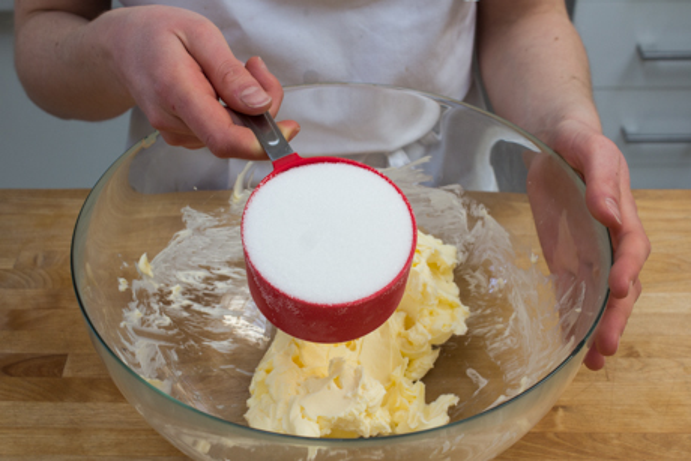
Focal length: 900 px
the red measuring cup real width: 3.6 inches
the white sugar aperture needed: 3.5 inches
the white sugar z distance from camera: 18.8 inches
